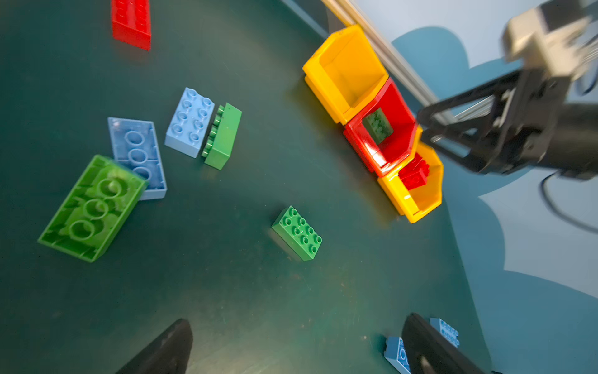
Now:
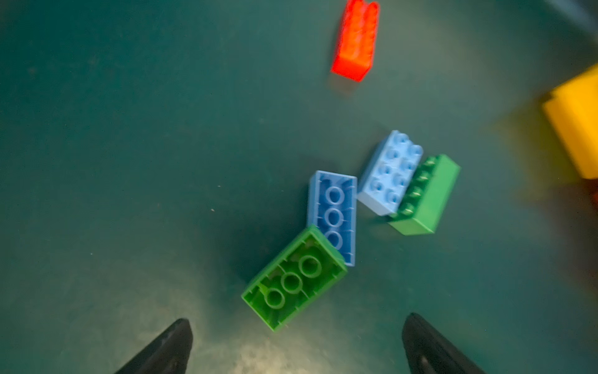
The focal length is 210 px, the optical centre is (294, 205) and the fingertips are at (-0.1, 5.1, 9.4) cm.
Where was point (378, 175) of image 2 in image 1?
[177, 121]
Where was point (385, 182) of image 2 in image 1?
[185, 126]
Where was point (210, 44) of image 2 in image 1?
out of view
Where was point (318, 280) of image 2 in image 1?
[122, 199]
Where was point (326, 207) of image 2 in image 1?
[128, 148]
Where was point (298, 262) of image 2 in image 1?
[97, 186]
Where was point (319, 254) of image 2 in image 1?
[117, 176]
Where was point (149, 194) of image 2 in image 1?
out of view
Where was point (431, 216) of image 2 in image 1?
[227, 146]
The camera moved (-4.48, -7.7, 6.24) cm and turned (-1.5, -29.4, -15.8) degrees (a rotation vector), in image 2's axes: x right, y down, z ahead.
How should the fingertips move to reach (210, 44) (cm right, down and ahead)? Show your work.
In image 1: out of view, so can't triangulate
Estimated depth ≈ 18.1 cm
Right of the camera ≈ -7.3 cm
Down from the camera ≈ -13.0 cm
From the fingertips = (right, down, depth) - fingertips = (-7.3, -13.0, 18.1) - (-0.1, 5.1, 9.4) = (-7.2, -18.1, 8.7) cm
Is that point where the fingertips would close? no
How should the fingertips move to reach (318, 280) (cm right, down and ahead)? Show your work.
In image 1: (122, 199)
Lens distortion: small
Corrected for the turn = (122, 199) rotated by (1.5, 29.4, 15.8) degrees = (263, 171)
Parallax in y = 171 - 280 = -109 px
Pixels from centre = 171 - 205 = -34 px
Depth = (focal length · move down - pixels from centre · move ahead) / parallax = (210 · (-7.7) - (-34) · 6.24) / (-109) = (-1617 - (-212.16)) / (-109) = -1404.84 / (-109) = 12.9 cm
Right of the camera ≈ 1.5 cm
Down from the camera ≈ 4.3 cm
From the fingertips = (right, down, depth) - fingertips = (1.5, 4.3, 12.9) - (-0.1, 5.1, 9.4) = (1.6, -0.8, 3.5) cm
Is that point where the fingertips would close? no
